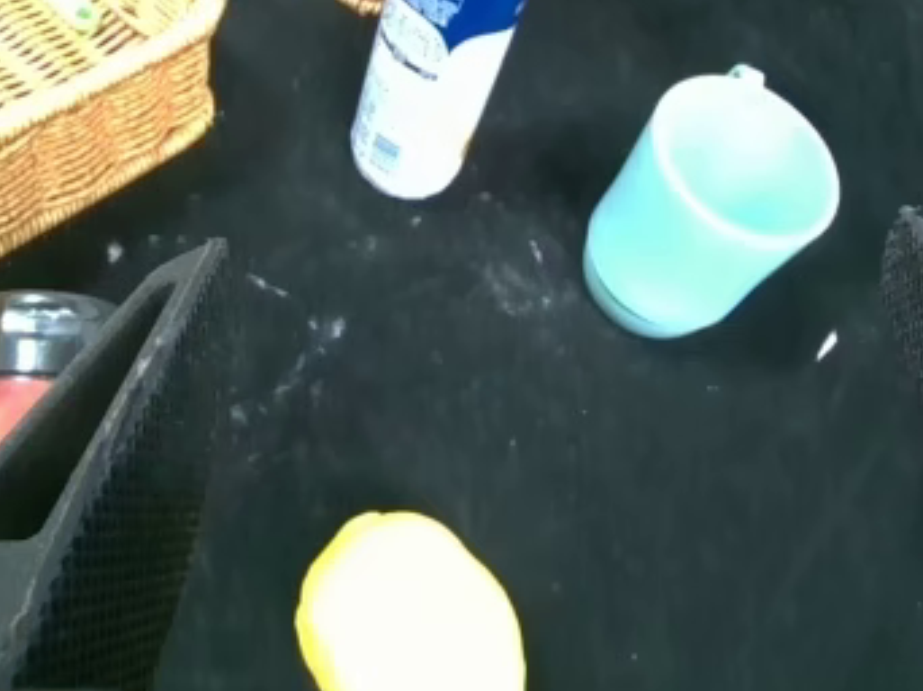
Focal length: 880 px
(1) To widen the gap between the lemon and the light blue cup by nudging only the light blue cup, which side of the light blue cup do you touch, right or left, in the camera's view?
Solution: Left
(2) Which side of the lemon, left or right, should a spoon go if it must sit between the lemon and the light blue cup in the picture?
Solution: Right
